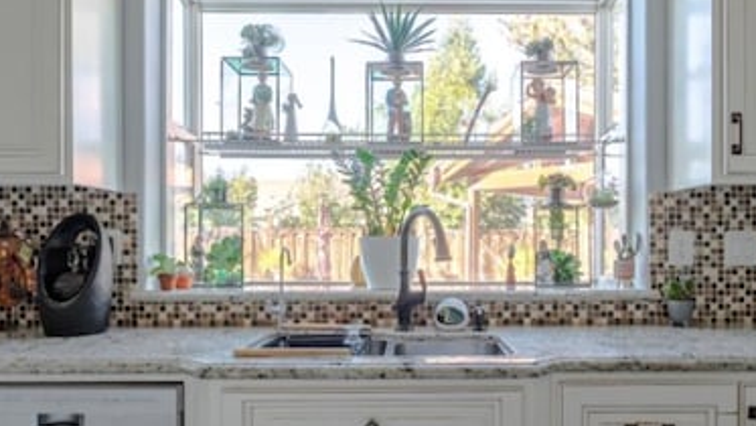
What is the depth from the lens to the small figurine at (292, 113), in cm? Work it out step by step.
Edges: (293, 92), (288, 141)
Actual size across the line of sight ≈ 18.6 cm
Size in the image = √((293 - 288)² + (141 - 92)²) = 49 px
Focal length ≈ 720 px
Distance from the camera = focal length · actual size / size in the image = 720 · 18.6 / 49 = 273.3 cm
